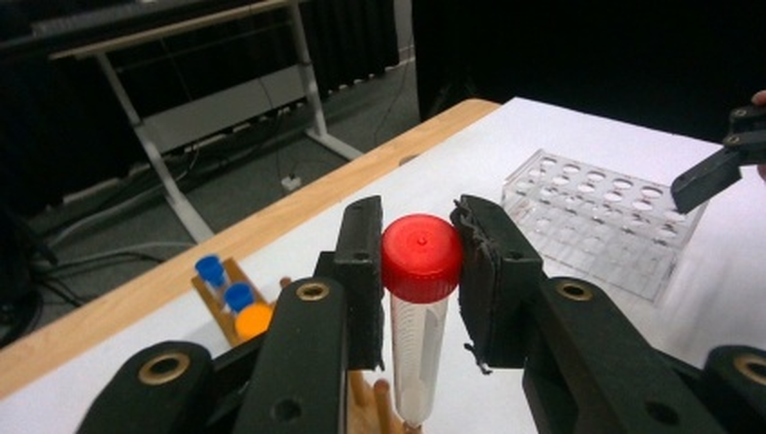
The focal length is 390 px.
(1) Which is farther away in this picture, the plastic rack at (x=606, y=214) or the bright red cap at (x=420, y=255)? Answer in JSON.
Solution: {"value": "plastic rack"}
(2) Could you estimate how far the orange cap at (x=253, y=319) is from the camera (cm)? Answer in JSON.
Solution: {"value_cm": 21.3}
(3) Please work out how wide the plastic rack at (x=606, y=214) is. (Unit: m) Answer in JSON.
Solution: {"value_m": 0.098}
